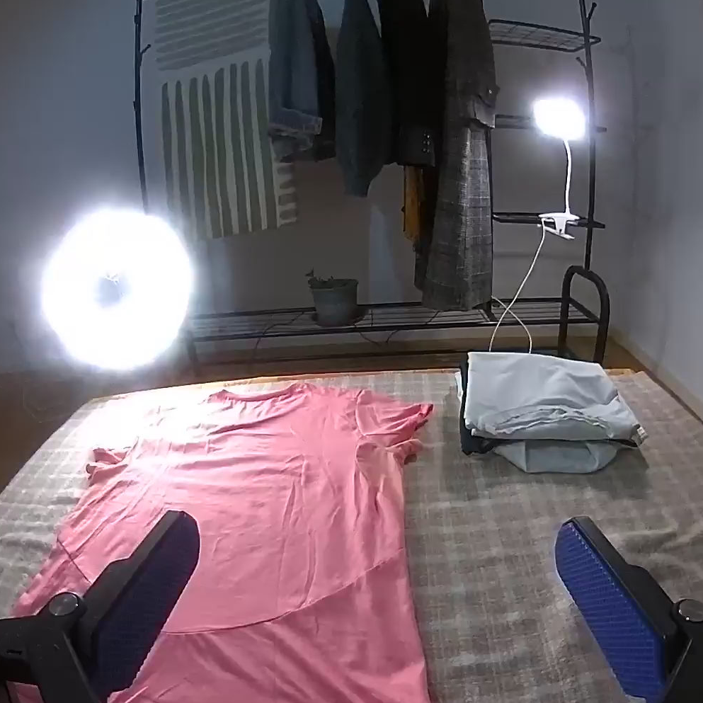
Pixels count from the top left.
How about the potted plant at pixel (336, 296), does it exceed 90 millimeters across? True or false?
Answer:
true
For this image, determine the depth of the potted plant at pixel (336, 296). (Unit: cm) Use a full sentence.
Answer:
In camera coordinates, the potted plant at pixel (336, 296) has a depth of 127.4 centimeters.
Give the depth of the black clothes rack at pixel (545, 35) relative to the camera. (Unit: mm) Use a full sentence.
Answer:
The distance from the camera to the black clothes rack at pixel (545, 35) is 869 millimeters.
